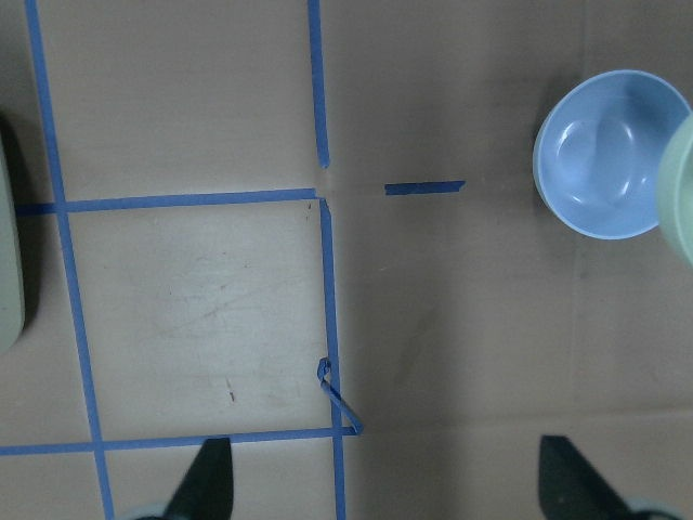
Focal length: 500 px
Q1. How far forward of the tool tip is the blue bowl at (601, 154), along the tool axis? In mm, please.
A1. 306 millimetres

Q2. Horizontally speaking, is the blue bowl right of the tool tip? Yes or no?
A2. Yes

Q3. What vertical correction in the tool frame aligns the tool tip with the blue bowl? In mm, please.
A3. Up by 123 millimetres

